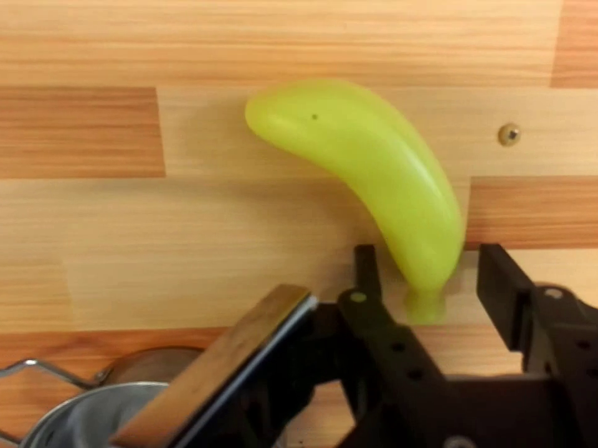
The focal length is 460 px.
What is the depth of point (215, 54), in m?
0.15
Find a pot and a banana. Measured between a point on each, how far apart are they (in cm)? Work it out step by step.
Pot: pixel (102, 410), depth ≈ 15.7 cm
Banana: pixel (388, 161), depth ≈ 14.4 cm
Difference in the image plane ≈ 12.8 cm
Depth difference = 15.7 − 14.4 = 1.3 cm
Total distance = √(difference in the image plane² + depth difference²) = √(12.8² + 1.3²) = 12.9 cm
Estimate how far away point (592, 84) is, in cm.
16.0
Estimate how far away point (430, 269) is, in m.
0.16
